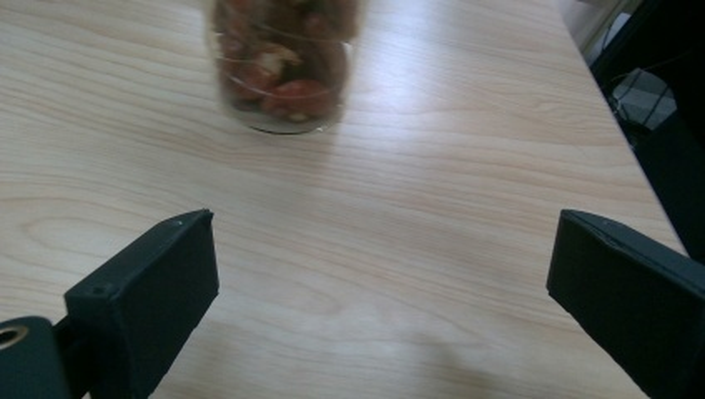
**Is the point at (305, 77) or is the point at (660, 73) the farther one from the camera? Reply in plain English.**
Ranking the point at (305, 77) and the point at (660, 73) by depth, the farther comes out as the point at (660, 73).

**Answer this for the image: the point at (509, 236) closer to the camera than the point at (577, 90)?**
Yes.

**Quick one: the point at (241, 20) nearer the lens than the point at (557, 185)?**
Yes.

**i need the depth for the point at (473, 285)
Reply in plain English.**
The photo places the point at (473, 285) at a depth of 13.0 centimetres.

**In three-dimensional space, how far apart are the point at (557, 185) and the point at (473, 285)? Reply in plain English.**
A straight line from the point at (557, 185) to the point at (473, 285) would be 8.0 centimetres long.

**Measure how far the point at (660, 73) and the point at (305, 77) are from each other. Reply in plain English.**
Measured in 3D, the distance from the point at (660, 73) to the point at (305, 77) is 143.9 centimetres.

